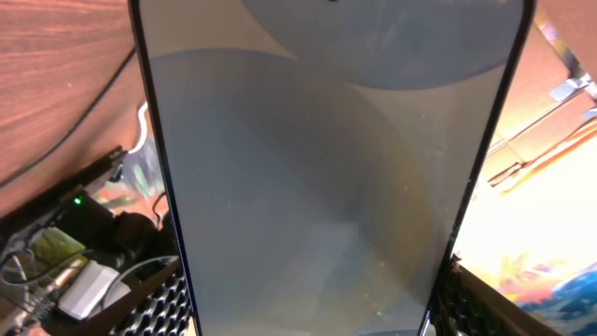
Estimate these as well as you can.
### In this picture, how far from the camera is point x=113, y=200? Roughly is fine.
Somewhere near 1063 millimetres.

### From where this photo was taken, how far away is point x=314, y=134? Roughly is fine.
69 millimetres or so.

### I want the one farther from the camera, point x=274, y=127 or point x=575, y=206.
That would be point x=575, y=206.

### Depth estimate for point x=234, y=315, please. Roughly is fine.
It's about 95 millimetres away.

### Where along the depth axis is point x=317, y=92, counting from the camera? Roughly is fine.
Roughly 65 millimetres from the viewpoint.

